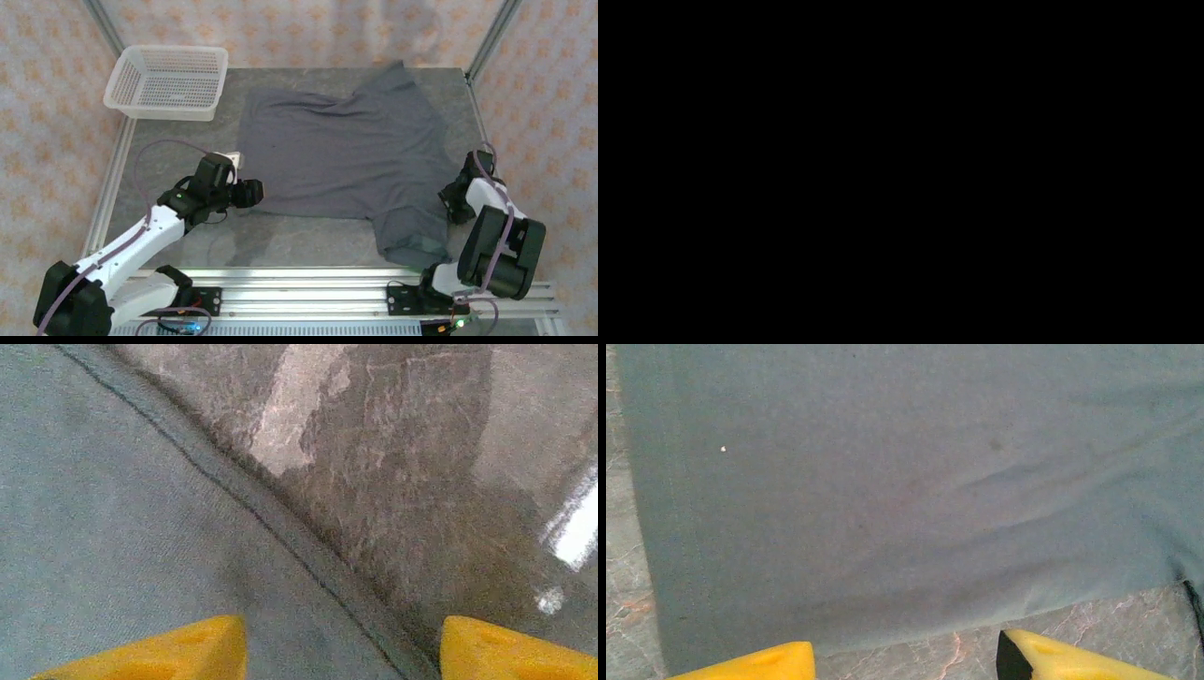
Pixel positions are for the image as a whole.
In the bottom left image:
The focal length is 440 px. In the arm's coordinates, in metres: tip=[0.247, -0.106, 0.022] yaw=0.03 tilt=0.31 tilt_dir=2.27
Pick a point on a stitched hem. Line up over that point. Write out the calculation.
Stitched hem: at (212, 462)
Going straight down, the gripper lands at: (348, 625)
Error right in the picture ≈ -0.031 m
Error up in the picture ≈ 0.036 m
Picture right, in the arm's axes = (cos(yaw), sin(yaw)) = (cos(0.03), sin(0.03)) = (1.000, 0.030)
Picture up, in the arm's axes = (-sin(yaw), cos(yaw)) = (-0.030, 1.000)
Move = error right × picture right + error up × picture up = -0.031 × (1.000, 0.030) + 0.036 × (-0.030, 1.000) = (-0.032, 0.035) m
New position = tip + move = (0.247, -0.106) + (-0.032, 0.035) = (0.215, -0.071) m
Distance to move = √((-0.032)² + 0.035²) = 0.047 m
Already lined up (within 0.02 m)? 0.047 ≥ 0.02, so no
